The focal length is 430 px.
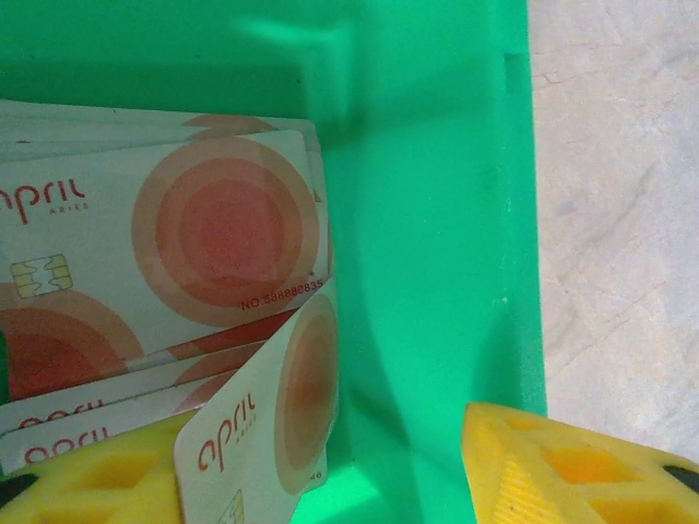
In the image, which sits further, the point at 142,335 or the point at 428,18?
the point at 142,335

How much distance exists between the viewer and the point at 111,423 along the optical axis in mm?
113

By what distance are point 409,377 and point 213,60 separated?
0.104 metres

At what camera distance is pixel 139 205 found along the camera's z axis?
11.2cm

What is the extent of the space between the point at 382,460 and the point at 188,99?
0.401 ft

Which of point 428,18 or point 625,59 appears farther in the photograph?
point 625,59

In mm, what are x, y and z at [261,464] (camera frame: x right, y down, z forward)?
(-18, 45, 96)

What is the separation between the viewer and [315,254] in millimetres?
136

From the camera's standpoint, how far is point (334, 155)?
13.1 cm

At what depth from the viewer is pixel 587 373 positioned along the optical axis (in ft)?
0.740

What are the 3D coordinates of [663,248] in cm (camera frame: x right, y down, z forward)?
(18.6, -0.9, 24.7)

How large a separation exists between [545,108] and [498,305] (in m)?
0.140

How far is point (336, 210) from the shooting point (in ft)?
0.442

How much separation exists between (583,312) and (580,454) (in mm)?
171

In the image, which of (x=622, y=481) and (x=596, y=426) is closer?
(x=622, y=481)

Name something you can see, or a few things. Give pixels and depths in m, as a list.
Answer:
- green bin [437, 218]: 0.101 m

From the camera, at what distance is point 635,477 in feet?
0.199

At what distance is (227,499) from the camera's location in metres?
0.082
